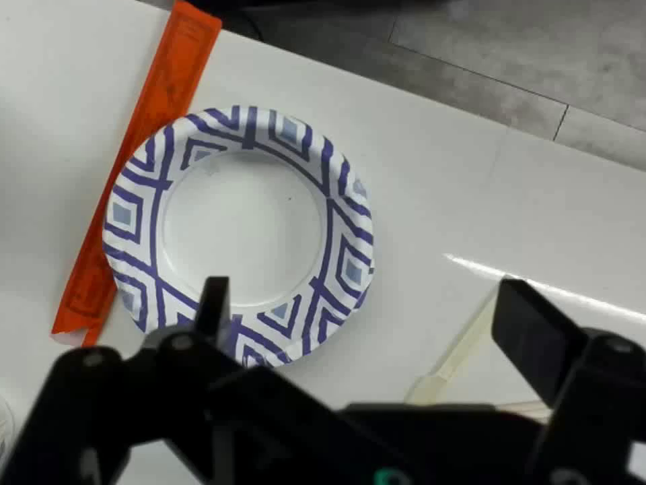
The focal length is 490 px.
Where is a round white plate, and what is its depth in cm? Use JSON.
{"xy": [238, 203], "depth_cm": 30.5}
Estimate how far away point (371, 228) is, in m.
0.29
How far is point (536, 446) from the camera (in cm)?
7.6
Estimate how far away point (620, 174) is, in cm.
31.2
